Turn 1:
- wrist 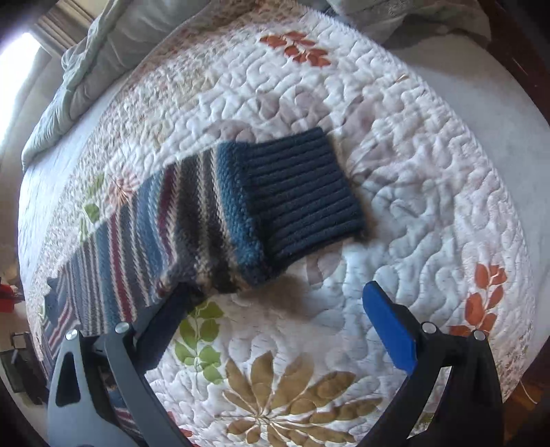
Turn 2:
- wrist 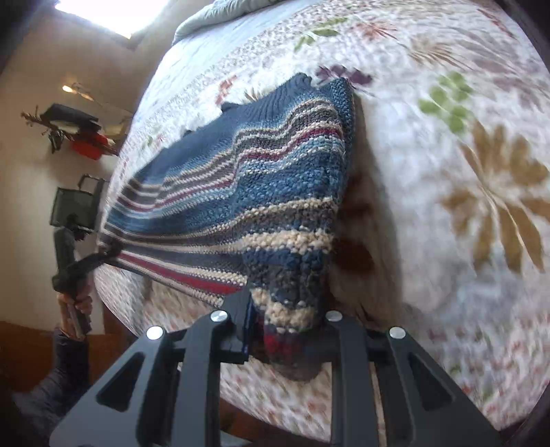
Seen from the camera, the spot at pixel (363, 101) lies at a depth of 18 centimeters.
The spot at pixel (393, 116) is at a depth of 16 centimeters.
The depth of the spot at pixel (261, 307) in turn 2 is 9 centimeters.
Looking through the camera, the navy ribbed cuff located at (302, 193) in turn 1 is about 15 centimeters away.
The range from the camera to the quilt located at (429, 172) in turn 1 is 13 centimeters.
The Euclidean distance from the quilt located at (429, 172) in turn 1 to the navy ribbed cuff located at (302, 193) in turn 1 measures 11 centimeters.
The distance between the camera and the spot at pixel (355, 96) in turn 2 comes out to 19 centimeters.
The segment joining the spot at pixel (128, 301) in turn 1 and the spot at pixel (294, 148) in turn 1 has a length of 22 centimeters.
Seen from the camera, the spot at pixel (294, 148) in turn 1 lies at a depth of 15 centimeters.
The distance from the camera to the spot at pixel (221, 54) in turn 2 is 49 centimeters.
